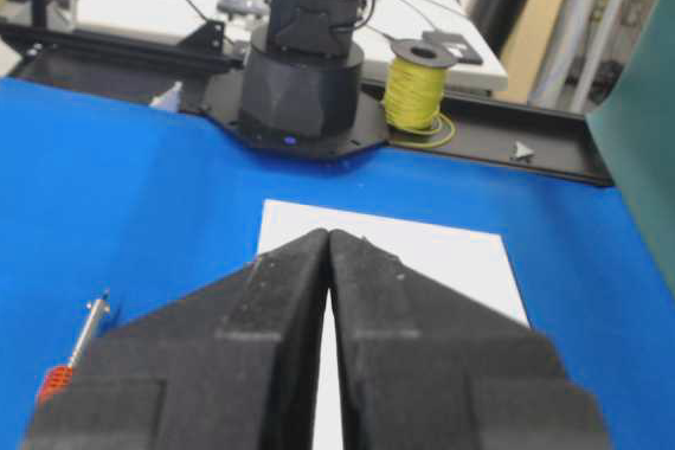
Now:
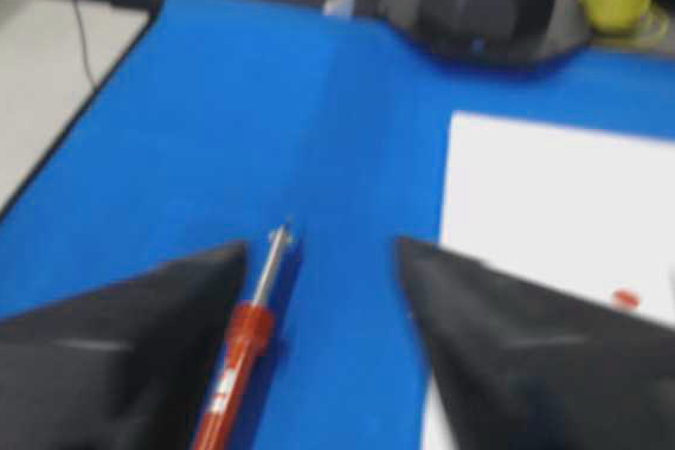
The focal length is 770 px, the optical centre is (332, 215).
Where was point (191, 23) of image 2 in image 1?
[19, 112]
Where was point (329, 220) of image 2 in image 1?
[147, 294]
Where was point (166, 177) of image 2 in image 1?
out of view
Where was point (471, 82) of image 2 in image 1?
[284, 173]
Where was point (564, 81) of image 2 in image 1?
[365, 174]
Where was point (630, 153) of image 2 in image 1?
[418, 235]
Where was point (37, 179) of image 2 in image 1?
out of view
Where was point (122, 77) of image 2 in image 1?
out of view
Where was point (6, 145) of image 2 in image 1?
out of view
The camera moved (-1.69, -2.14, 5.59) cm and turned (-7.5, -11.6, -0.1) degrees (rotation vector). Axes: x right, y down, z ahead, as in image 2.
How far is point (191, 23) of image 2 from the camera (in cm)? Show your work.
Same point in image 1: (19, 112)
Lens distortion: small
Without the rotation = (19, 112) rotated by (7.5, 11.6, 0.1) degrees = (184, 16)
Disparity in x = 184 − 191 = -7 px, too small to triangulate
Depth by eye ≈ 71.5 cm
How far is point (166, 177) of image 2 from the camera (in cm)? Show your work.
Same point in image 1: out of view, so can't triangulate
Depth by eye ≈ 54.8 cm
